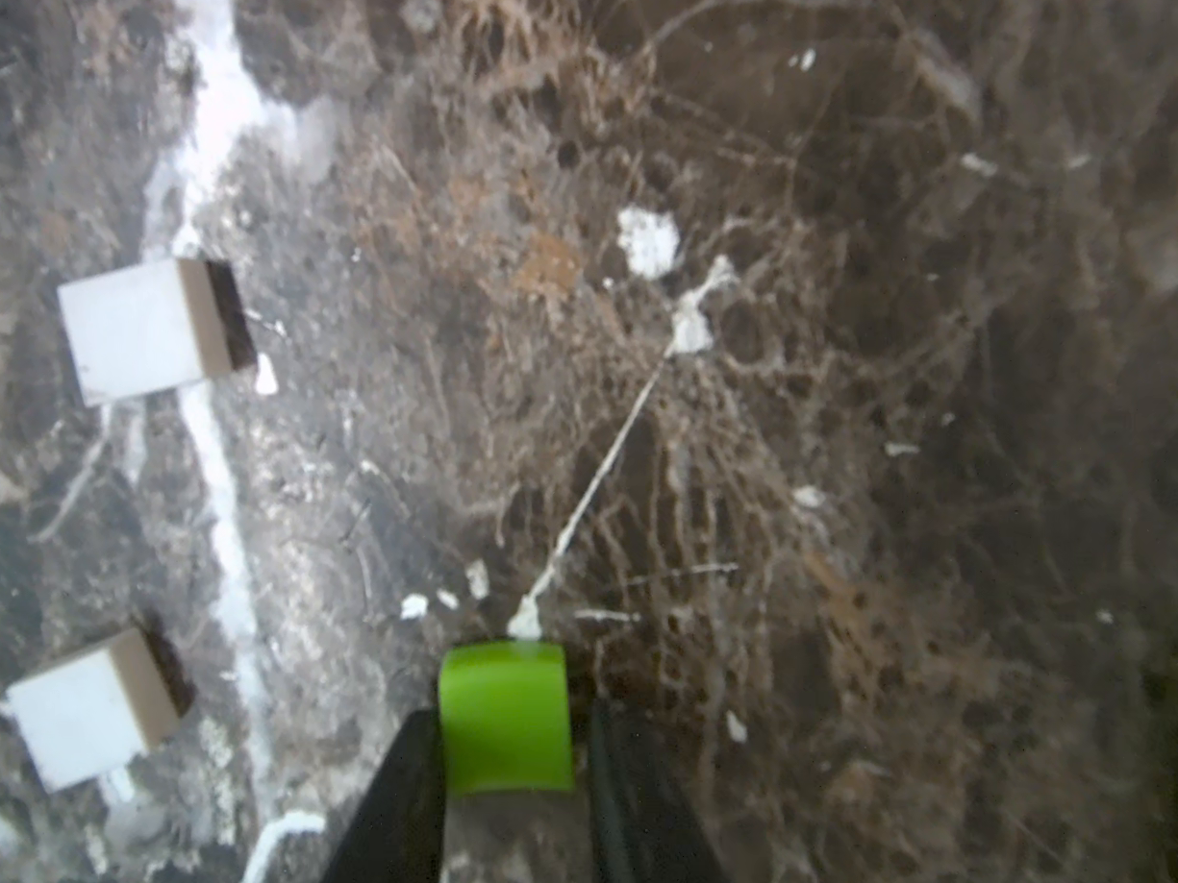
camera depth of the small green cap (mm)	90
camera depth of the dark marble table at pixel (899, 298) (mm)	88
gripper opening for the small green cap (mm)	18
